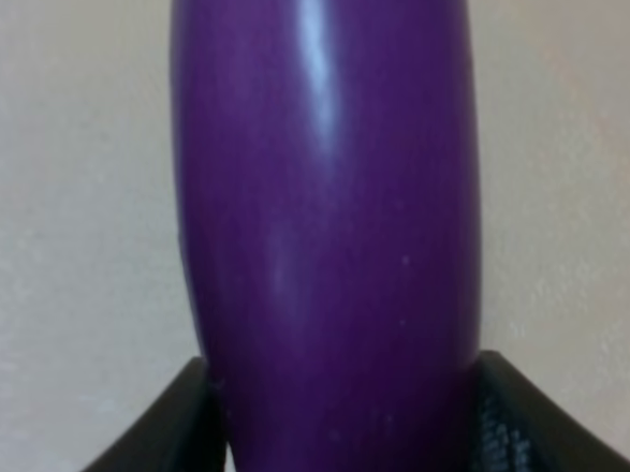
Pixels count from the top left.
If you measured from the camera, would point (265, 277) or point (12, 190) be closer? point (265, 277)
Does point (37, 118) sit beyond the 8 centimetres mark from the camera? yes
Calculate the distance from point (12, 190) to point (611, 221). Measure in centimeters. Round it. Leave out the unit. 17
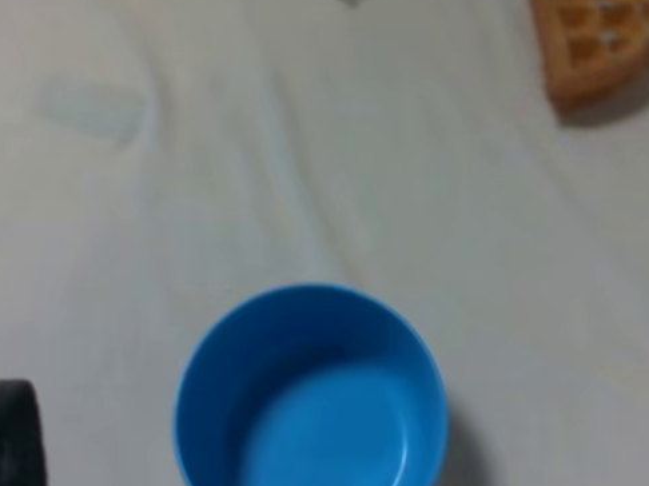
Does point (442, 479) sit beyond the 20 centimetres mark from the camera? yes
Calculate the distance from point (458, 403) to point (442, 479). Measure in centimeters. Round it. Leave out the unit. 4
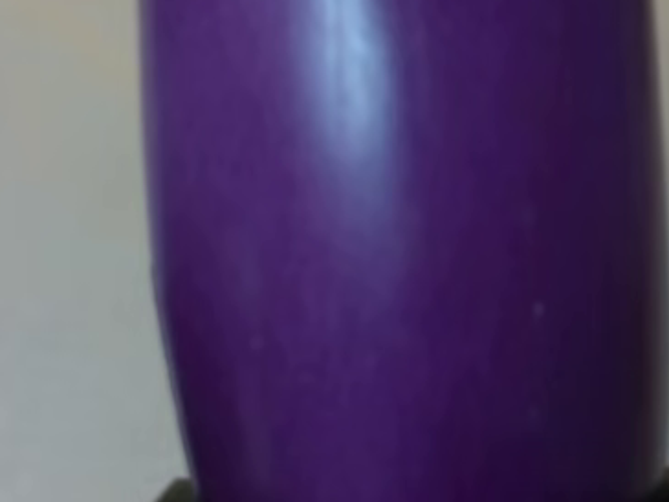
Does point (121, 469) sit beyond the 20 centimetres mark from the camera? yes
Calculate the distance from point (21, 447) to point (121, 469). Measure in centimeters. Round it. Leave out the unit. 3
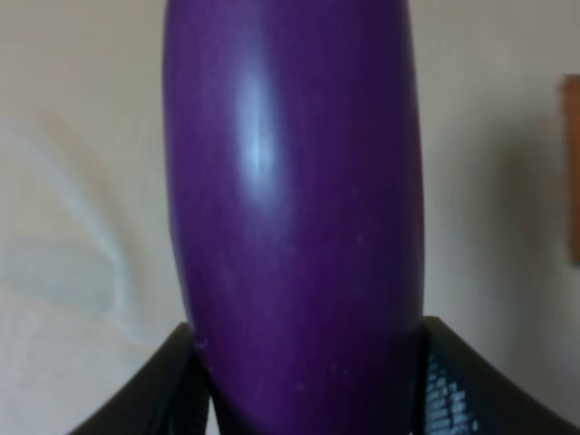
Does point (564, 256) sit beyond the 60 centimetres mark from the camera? no
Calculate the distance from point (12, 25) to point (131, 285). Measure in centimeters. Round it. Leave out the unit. 15
